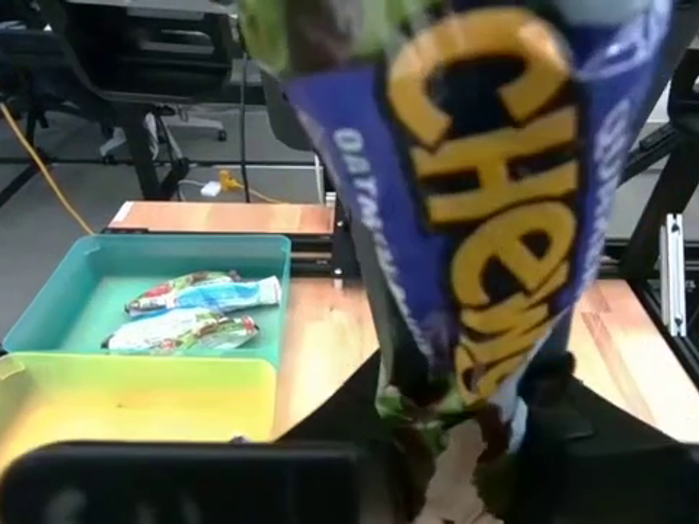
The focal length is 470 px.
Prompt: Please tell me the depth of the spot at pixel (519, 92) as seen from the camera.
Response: 4.1 cm

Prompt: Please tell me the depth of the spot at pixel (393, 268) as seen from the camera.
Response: 5.2 cm

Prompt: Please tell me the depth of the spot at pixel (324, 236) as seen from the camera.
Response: 68.5 cm

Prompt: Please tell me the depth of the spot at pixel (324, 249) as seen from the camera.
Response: 66.6 cm

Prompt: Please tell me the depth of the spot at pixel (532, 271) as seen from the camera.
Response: 5.2 cm

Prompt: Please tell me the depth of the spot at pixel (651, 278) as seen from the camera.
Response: 62.5 cm

